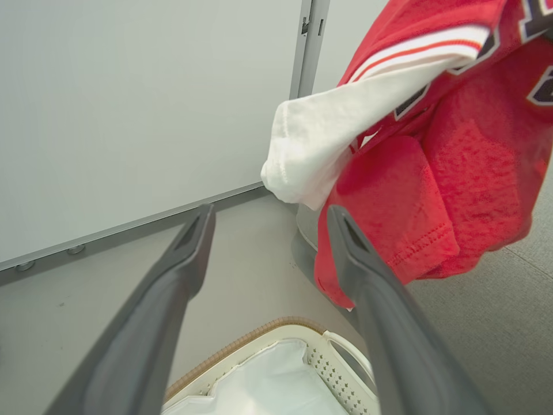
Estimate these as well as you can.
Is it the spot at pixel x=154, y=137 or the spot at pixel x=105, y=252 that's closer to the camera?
spot at pixel x=154, y=137
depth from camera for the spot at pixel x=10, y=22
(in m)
0.364
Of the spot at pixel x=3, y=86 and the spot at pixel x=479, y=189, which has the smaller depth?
spot at pixel x=479, y=189
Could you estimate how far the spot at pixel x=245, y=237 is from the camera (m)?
0.785
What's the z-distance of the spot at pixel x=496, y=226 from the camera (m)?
0.169
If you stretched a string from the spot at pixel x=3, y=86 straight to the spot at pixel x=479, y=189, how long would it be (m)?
0.607
